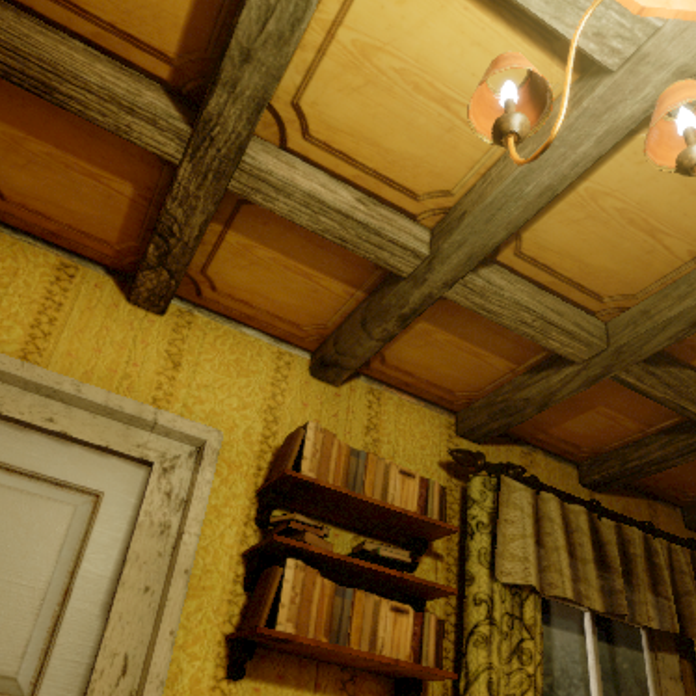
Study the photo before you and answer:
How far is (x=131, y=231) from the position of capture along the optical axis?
7.45 feet

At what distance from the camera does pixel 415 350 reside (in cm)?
270

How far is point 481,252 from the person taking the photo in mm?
2040

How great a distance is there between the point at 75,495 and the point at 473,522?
165cm

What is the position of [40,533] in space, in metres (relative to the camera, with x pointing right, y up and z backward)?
(-1.03, -0.62, -1.85)

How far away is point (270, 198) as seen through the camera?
6.39ft

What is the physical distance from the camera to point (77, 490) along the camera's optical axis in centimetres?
200

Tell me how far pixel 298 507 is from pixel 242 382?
0.58 metres

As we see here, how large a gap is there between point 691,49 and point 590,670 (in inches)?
101

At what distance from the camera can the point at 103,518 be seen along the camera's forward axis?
78.0 inches

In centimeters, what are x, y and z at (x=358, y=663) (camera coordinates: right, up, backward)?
(3, -112, -200)

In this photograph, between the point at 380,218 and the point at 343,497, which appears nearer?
the point at 380,218

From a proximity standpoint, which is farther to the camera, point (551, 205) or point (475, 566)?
point (475, 566)

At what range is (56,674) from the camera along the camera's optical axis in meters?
1.68

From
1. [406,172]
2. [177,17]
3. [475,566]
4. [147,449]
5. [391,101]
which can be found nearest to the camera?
[177,17]

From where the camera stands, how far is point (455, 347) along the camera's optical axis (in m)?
2.65

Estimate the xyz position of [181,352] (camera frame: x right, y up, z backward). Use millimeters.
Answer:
(-694, -28, -2423)

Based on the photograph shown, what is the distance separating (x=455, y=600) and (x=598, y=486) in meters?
1.23

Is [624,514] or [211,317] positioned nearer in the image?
[211,317]

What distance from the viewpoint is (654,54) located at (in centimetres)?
152

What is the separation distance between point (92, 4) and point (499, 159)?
1210 millimetres

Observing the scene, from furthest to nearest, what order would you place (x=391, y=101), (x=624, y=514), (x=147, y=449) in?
(x=624, y=514), (x=147, y=449), (x=391, y=101)

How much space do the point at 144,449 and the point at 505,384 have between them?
165 cm
